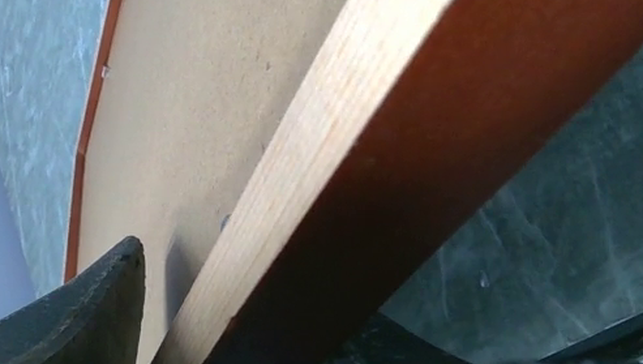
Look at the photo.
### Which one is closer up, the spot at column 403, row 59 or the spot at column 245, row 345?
the spot at column 403, row 59

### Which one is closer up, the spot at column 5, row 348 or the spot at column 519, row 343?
the spot at column 5, row 348

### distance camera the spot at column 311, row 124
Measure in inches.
~2.9 inches

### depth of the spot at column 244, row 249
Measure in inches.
~3.3 inches

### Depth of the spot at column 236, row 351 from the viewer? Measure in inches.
~3.6 inches

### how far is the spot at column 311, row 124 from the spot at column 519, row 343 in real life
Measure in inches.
~7.7 inches

